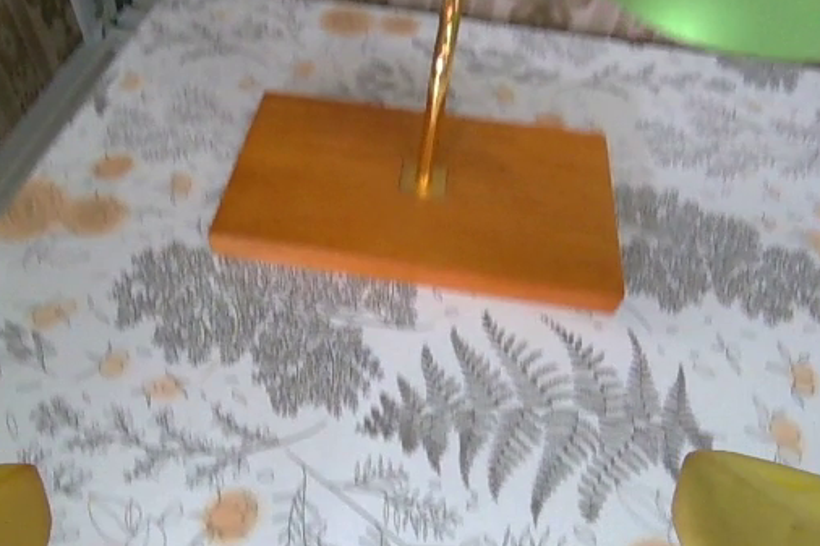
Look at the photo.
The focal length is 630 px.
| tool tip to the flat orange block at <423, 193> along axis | 25.8 cm |
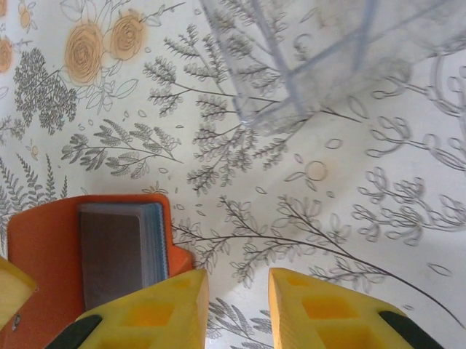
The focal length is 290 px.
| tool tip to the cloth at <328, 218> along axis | 3.4 cm |
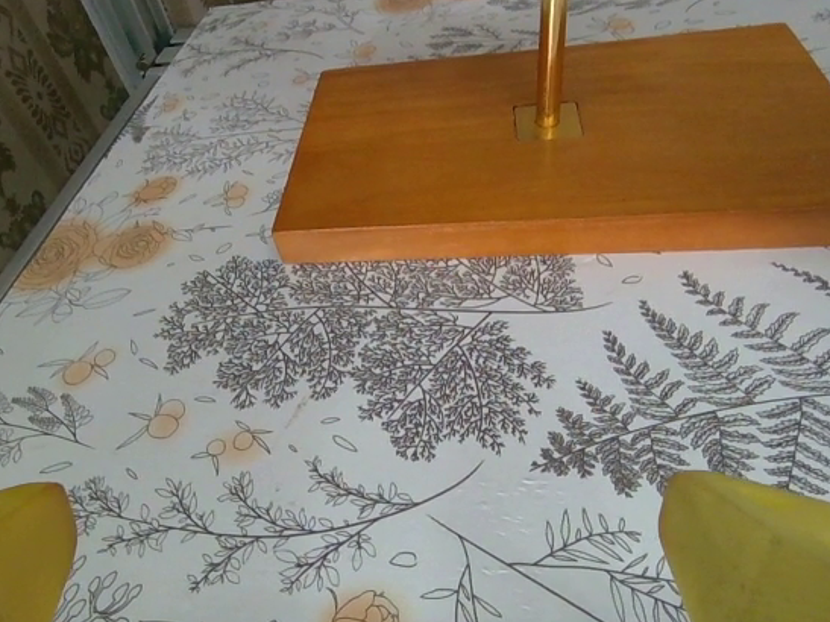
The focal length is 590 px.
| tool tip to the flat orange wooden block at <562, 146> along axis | 16.2 cm |
